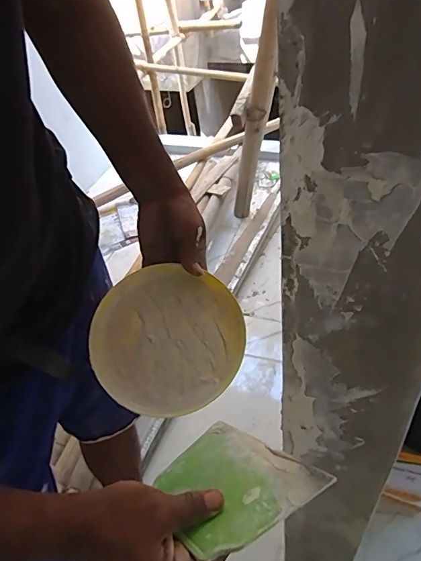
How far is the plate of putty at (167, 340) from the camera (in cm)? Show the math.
Endpoints: (88, 340), (246, 340)
Physical size ≈ 18.9 cm
Size in the image = 246 - 88 = 158 px
Focal length ≈ 410 px
Depth = focal length * physical size / size in the image = 410 * 18.9 / 158 = 49.0 cm
